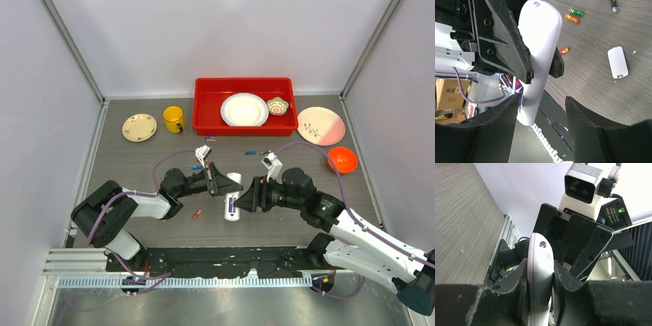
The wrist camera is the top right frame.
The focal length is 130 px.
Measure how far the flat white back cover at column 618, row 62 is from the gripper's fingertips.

Looks like 18.4 cm.

